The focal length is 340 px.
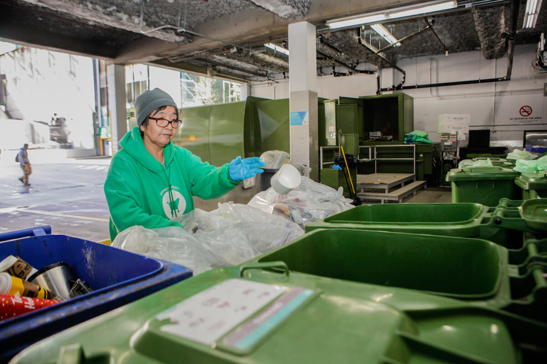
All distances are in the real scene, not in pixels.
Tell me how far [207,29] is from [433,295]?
25.1 feet

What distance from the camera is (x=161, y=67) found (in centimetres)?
938

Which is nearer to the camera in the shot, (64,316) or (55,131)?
(64,316)

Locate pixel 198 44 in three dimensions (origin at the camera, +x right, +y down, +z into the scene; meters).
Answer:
(-1.66, -3.06, 7.60)

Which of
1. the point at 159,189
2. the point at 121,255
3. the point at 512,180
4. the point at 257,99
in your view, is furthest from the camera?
the point at 257,99

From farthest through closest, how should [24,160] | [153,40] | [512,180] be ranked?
[24,160], [153,40], [512,180]

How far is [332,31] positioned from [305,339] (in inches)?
261

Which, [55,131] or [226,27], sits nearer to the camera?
[226,27]

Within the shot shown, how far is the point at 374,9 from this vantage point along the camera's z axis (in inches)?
213

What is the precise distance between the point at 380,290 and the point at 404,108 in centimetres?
835

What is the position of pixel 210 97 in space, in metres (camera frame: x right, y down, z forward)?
(-2.28, -3.08, 12.47)

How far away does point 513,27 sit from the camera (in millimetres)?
6398

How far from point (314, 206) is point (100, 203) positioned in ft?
20.4

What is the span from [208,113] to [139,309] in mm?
6603

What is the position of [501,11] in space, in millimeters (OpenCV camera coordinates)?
(4216, -3170, 6344)

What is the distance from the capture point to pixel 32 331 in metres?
0.63

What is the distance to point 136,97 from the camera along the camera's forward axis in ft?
6.22

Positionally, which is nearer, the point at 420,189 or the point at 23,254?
the point at 23,254

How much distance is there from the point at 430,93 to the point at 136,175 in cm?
1056

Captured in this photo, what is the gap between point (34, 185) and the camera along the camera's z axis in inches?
382

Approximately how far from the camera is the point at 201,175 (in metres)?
2.04

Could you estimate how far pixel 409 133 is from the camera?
8664 mm

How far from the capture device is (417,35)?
8.49 meters
